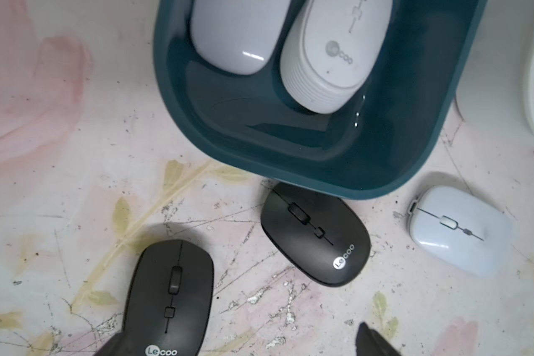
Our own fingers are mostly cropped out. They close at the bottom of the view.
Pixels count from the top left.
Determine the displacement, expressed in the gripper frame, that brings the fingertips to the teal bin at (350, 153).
Right: 0.077 m, up: 0.015 m and forward: 0.135 m.
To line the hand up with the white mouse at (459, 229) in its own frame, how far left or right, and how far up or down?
Right: 0.177 m and down: 0.046 m.
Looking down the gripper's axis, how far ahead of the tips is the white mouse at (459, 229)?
0.132 m.
